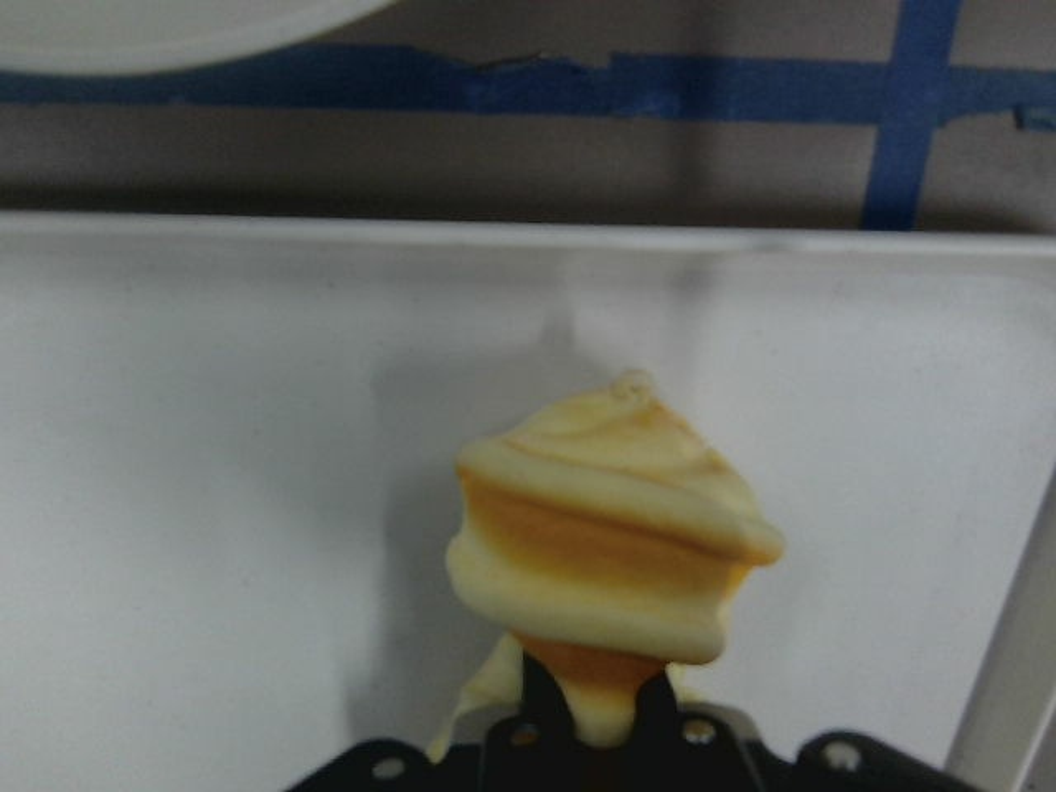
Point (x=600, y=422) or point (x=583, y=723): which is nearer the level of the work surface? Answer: point (x=600, y=422)
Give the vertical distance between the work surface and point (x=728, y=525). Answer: 4 centimeters
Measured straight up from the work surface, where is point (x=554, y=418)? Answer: 2 centimeters
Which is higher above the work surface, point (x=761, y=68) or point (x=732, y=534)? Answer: point (x=732, y=534)
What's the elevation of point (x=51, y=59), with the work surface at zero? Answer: 3 centimeters
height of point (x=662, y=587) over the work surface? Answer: 4 centimeters
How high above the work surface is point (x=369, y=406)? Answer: 0 centimeters
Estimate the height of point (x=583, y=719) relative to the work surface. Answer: 5 centimeters
